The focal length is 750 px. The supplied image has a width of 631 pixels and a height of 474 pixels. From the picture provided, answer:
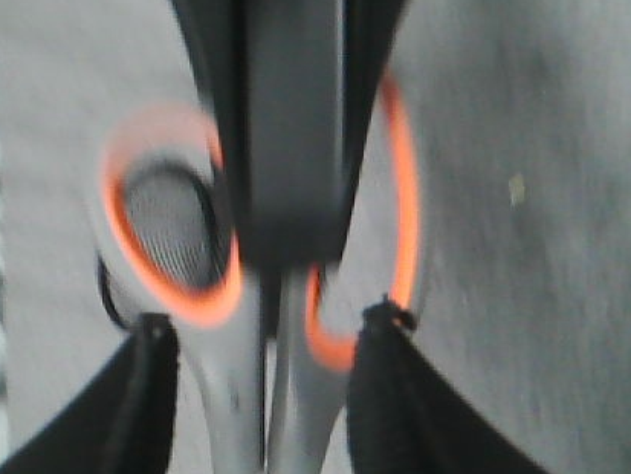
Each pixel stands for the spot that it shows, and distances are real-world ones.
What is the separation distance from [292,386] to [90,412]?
0.325ft

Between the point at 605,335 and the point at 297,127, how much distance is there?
0.227 meters

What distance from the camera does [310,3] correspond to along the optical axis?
0.147 meters

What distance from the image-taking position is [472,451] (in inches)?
3.26

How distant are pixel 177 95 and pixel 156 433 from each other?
1.545 ft

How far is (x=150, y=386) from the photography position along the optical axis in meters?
0.105

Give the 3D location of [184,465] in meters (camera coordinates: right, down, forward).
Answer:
(-0.081, 0.139, 0.479)

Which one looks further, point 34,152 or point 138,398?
point 34,152

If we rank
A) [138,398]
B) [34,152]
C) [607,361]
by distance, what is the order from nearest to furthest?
1. [138,398]
2. [607,361]
3. [34,152]

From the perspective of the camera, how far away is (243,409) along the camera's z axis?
188 millimetres

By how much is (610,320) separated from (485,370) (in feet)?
0.202

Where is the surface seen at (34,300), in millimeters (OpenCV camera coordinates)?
(-234, 53, 624)

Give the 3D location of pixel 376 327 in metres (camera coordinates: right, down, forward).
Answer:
(0.009, 0.014, 0.119)

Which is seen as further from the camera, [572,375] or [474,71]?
[474,71]

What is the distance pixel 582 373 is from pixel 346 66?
232 mm

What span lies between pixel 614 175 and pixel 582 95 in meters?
0.041

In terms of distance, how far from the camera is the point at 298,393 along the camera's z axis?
183 millimetres

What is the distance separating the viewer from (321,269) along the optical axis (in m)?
0.170

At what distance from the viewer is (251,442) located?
0.191 m

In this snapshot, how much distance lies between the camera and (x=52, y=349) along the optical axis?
0.593 metres

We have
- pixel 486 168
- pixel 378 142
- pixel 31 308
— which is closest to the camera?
pixel 486 168

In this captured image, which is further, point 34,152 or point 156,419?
point 34,152

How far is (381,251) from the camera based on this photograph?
1.354 ft
